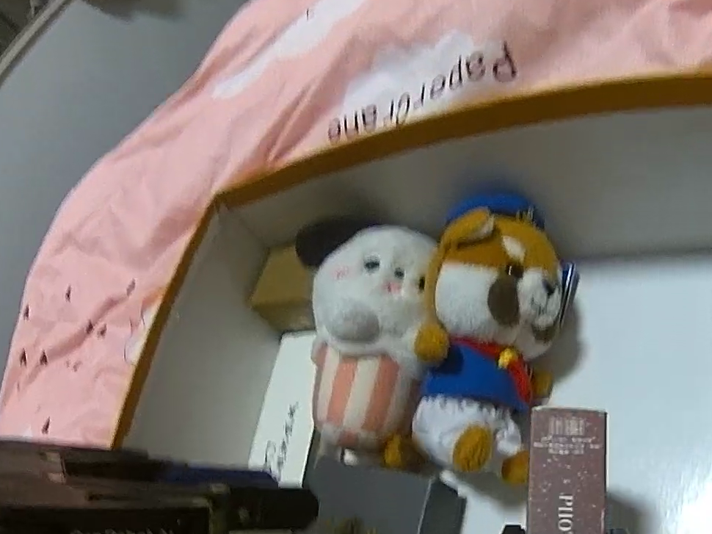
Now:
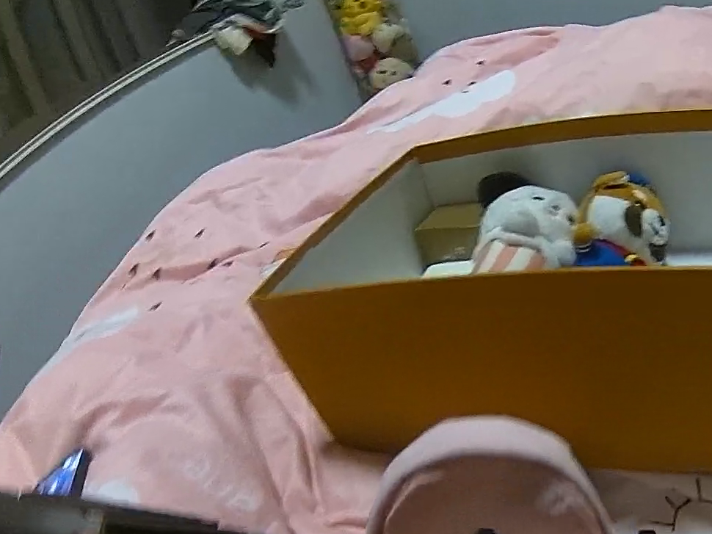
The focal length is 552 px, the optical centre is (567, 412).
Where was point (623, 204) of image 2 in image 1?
[486, 278]
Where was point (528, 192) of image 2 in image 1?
[362, 252]
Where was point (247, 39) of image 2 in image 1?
out of view
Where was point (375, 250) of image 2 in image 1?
[206, 371]
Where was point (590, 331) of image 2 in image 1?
out of view
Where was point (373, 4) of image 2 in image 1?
out of view
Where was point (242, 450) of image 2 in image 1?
out of view
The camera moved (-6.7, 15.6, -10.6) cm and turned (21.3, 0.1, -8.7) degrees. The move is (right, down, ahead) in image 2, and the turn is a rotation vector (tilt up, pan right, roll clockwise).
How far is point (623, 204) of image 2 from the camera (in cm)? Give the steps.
In image 1: (486, 278)
Lens distortion: too large to triangulate
Depth by eye ≈ 33.2 cm
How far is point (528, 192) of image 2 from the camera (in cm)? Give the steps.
In image 1: (362, 252)
Lens distortion: too large to triangulate
Depth by eye ≈ 35.9 cm
